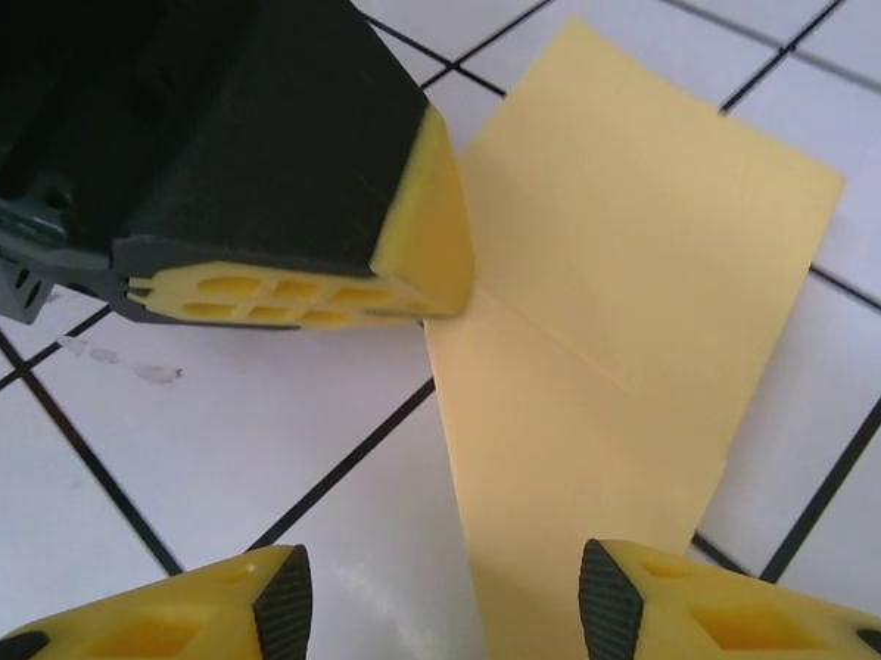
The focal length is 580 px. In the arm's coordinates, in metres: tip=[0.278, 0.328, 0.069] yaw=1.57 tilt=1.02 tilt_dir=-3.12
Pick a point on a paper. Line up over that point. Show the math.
Paper: pixel (626, 339)
Spot straight below the gripper: (454, 624)
Gap right in the image ≈ 0.047 m
Gap up in the image ≈ 0.062 m
Image right, in the arm's axes = (cos(yaw), sin(yaw)) = (cos(1.57), sin(1.57)) = (0.001, 1.000)
Image up, in the arm's axes = (-sin(yaw), cos(yaw)) = (-1.000, 0.001)
Move = gap right × image right + gap up × image up = 0.047 × (0.001, 1.000) + 0.062 × (-1.000, 0.001) = (-0.062, 0.047) m
Target = tip + move = (0.278, 0.328) + (-0.062, 0.047) = (0.216, 0.375) m
Length of the move = √((-0.062)² + 0.047²) = 0.078 m
Already lined up (within 0.02 m)? 0.078 ≥ 0.02, so no
